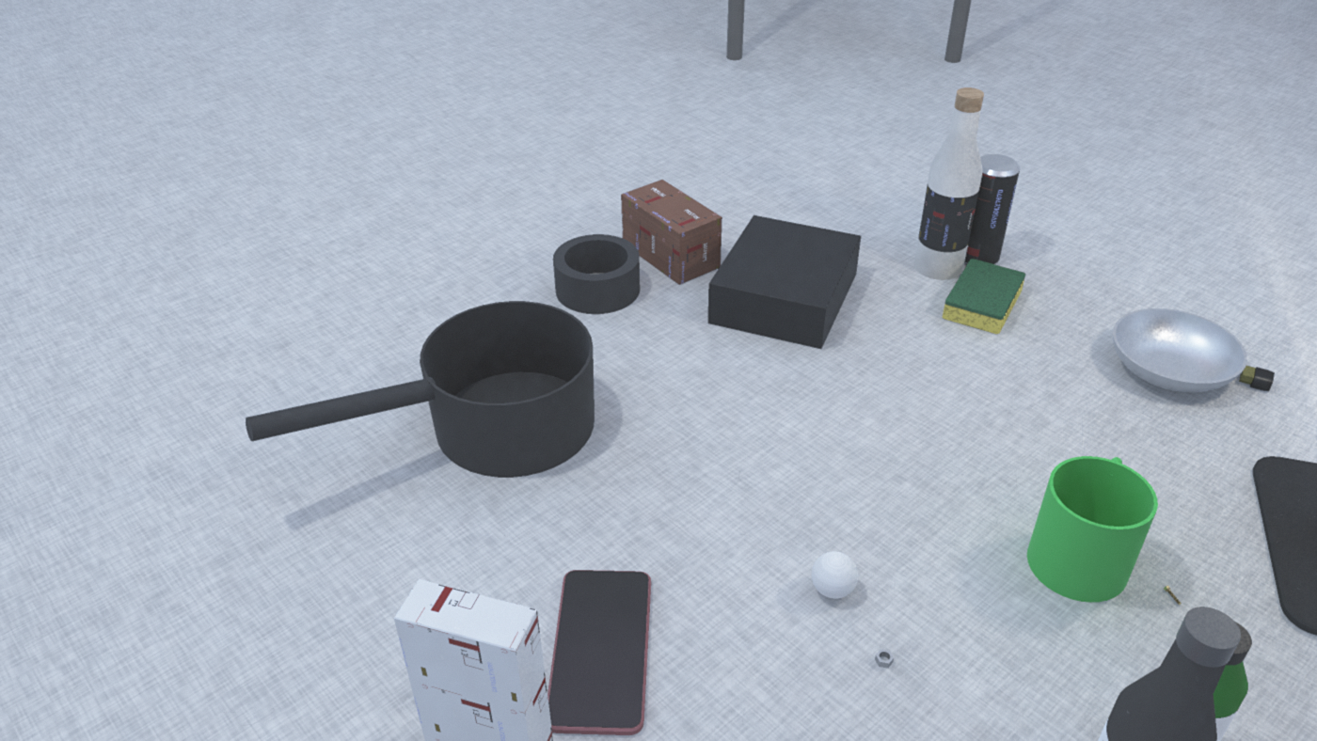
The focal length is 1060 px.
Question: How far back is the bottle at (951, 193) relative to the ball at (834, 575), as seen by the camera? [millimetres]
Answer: 340

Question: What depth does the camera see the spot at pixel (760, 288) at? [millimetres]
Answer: 1196

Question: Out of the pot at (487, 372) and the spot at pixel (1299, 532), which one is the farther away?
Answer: pot at (487, 372)

